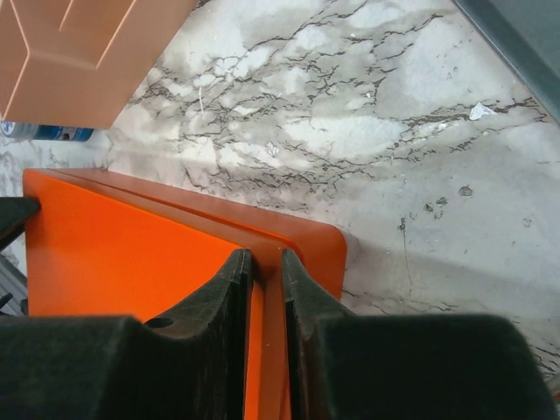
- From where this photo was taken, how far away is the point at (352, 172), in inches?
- The point at (352, 172) has a depth from the camera of 7.9 inches.
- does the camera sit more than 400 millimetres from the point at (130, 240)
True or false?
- False.
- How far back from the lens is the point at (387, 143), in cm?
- The distance between the lens and the point at (387, 143) is 18.6 centimetres.
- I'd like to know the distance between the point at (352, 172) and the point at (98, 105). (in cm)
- From the point at (352, 172) to the point at (98, 105) it is 24.9 centimetres.
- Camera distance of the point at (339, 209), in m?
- The distance between the lens and the point at (339, 209) is 0.207 metres.
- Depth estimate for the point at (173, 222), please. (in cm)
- The depth of the point at (173, 222) is 17.8 centimetres.
